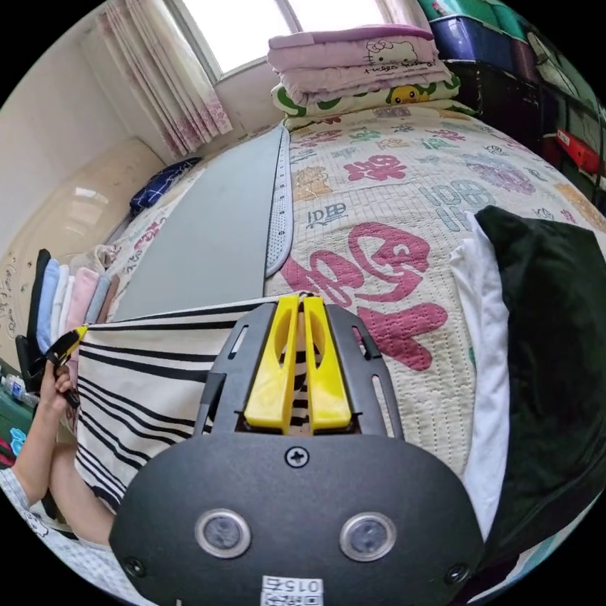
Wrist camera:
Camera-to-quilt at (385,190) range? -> ~39.0 centimetres.
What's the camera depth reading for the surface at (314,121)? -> ~92.5 centimetres.
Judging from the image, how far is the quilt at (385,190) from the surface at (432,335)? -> ~33.5 centimetres.
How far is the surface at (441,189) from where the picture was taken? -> ~34.0 centimetres.
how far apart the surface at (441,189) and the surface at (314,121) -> ~104.9 centimetres.
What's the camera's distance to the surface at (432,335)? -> ~22.0 centimetres.
